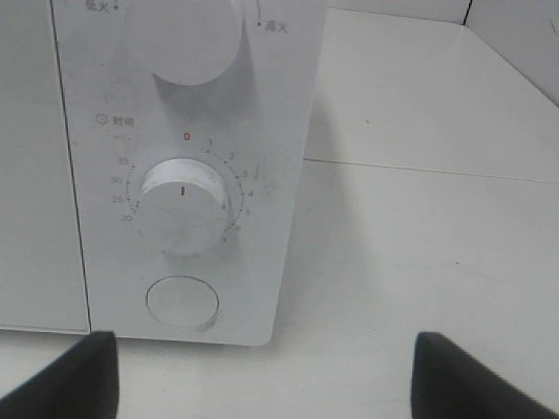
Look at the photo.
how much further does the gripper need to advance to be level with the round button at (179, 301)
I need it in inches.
Approximately 5 inches.
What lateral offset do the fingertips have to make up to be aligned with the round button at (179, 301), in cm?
That's 4 centimetres to the left.
